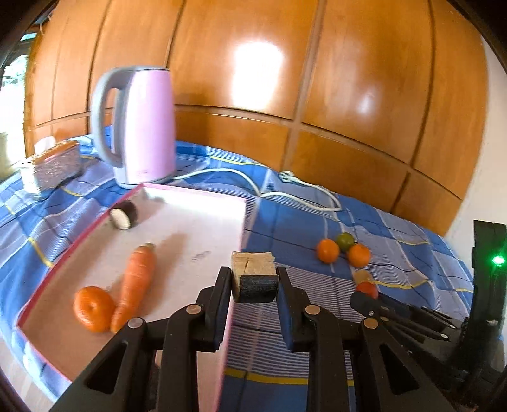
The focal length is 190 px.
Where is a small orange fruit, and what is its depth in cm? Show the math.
Position in the image: (328, 251)
Endpoints: (320, 260), (334, 241)
Apparent span = sqrt((334 - 320)^2 + (260 - 241)^2) = 24 px
True span: about 3.4 cm
Distance = focal length * true span / apparent span = 190 * 3.4 / 24 = 26.9 cm
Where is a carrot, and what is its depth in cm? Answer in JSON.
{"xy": [138, 275], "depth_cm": 15.2}
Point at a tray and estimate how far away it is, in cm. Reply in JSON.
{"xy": [194, 229], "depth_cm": 26.4}
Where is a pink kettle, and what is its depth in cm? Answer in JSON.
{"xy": [141, 153], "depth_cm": 30.5}
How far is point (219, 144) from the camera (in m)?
0.504
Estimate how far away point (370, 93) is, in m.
0.362
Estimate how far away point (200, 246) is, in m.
0.240
